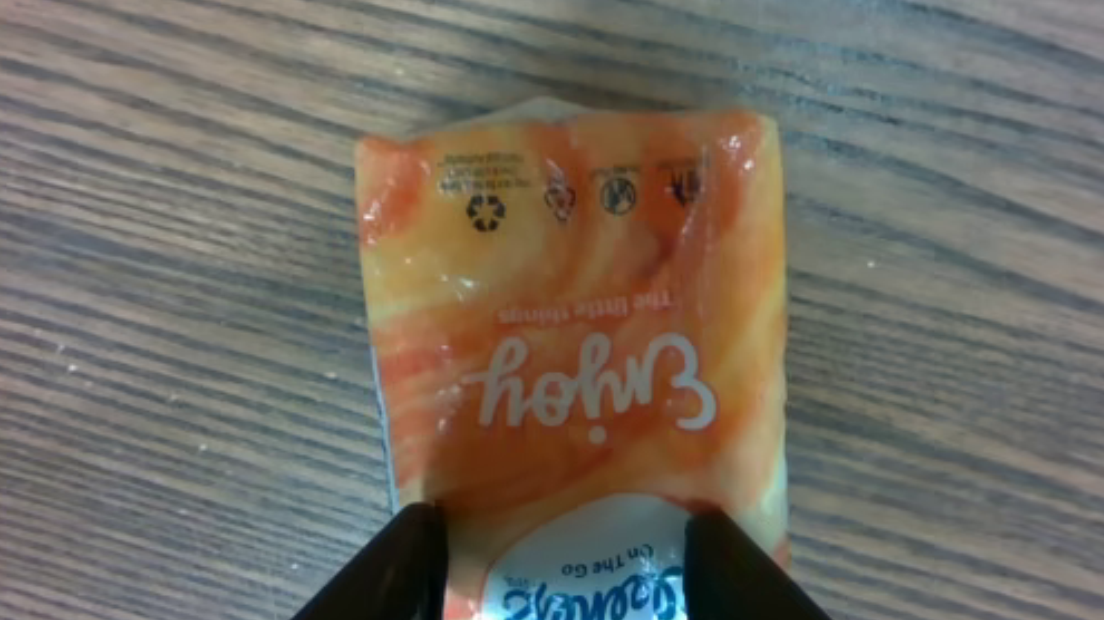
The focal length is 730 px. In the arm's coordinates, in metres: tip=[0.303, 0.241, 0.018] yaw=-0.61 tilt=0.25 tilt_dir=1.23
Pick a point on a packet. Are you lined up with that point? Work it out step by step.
Packet: pixel (574, 230)
Going straight down, the gripper lands at: (569, 546)
Error right in the picture ≈ 0.000 m
Error up in the picture ≈ 0.042 m
Picture right, in the arm's axes = (cos(yaw), sin(yaw)) = (cos(-0.61), sin(-0.61)) = (0.820, -0.573)
Picture up, in the arm's axes = (-sin(yaw), cos(yaw)) = (0.573, 0.820)
Move = error right * picture right + error up * picture up = 0.000 * (0.820, -0.573) + 0.042 * (0.573, 0.820) = (0.024, 0.034) m
New position = tip + move = (0.303, 0.241) + (0.024, 0.034) = (0.327, 0.275) m
Length of the move = sqrt(0.024^2 + 0.034^2) = 0.042 m
Lined up (within 0.02 m)? 0.042 >= 0.02, so no
